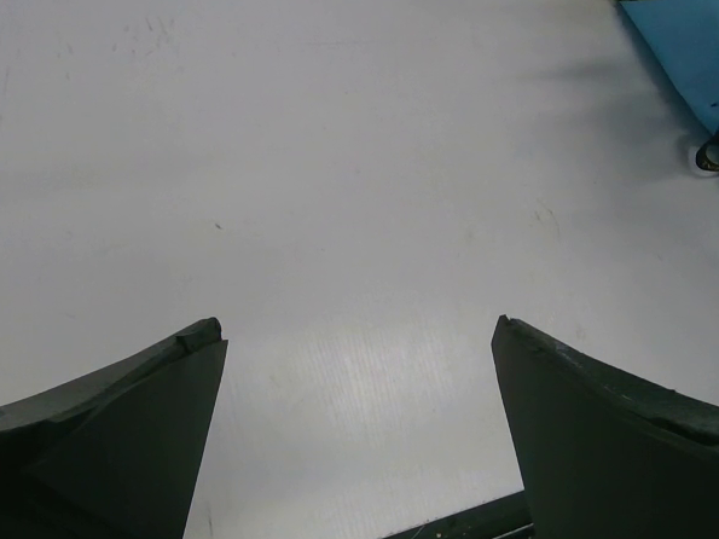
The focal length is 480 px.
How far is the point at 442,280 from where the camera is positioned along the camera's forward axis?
425mm

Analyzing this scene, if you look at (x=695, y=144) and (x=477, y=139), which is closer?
(x=477, y=139)

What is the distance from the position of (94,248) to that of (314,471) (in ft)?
0.806

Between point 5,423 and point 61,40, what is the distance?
459mm

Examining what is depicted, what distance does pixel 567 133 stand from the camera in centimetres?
49.7

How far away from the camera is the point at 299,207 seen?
1.366 feet

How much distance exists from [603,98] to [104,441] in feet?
1.918

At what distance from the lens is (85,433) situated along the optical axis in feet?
0.244

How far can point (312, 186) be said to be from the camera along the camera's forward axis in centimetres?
42.4

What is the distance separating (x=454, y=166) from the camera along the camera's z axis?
459 millimetres

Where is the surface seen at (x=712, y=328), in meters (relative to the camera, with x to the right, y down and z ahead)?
(0.358, 0.059, 0.470)

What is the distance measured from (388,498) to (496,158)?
1.074ft

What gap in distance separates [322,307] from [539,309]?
0.202 meters

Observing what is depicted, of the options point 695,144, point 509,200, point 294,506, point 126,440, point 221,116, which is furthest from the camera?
point 695,144

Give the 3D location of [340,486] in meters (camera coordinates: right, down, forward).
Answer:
(-0.015, 0.168, 0.364)

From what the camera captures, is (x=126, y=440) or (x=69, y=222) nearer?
(x=126, y=440)

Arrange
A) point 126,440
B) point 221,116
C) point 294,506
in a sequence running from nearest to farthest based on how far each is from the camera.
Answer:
point 126,440 < point 294,506 < point 221,116

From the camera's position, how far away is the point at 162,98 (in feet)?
1.371

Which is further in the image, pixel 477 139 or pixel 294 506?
pixel 477 139

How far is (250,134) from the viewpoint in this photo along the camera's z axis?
0.425 meters

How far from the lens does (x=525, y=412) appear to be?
120 millimetres

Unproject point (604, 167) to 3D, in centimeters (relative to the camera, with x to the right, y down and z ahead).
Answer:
(25.9, -10.8, 49.6)

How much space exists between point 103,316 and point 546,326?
1.235ft
